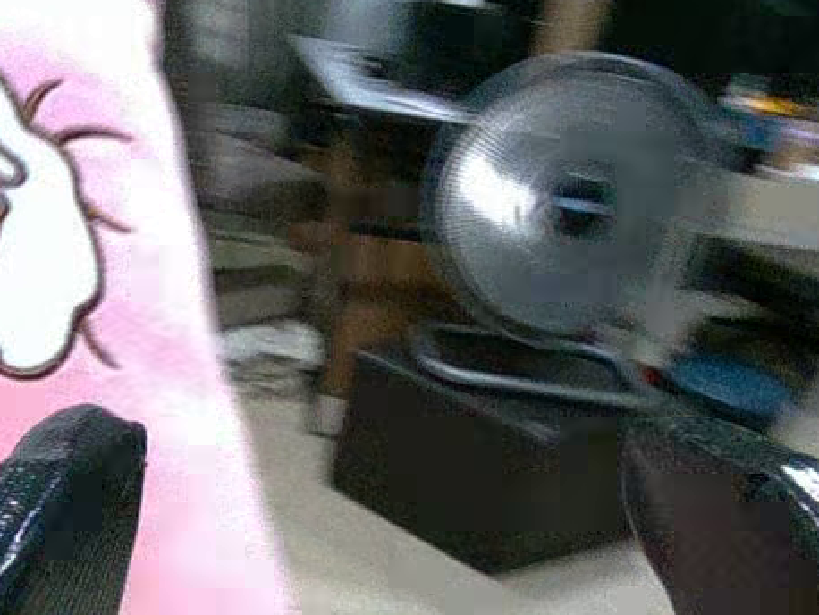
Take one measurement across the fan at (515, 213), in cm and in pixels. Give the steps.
Actual size: about 40.7 cm
Opposite edges: (424, 191), (684, 256)
Apparent size = sqrt((684 - 424)^2 + (256 - 191)^2) = 268 px
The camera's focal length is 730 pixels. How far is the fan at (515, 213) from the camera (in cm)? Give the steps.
Depth = focal length * actual size / apparent size = 730 * 40.7 / 268 = 110.9 cm
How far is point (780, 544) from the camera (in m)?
0.071
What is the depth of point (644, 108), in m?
1.052
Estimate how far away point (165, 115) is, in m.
0.203
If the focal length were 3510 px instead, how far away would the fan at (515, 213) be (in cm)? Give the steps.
Depth = focal length * actual size / apparent size = 3510 * 40.7 / 268 = 533.0 cm
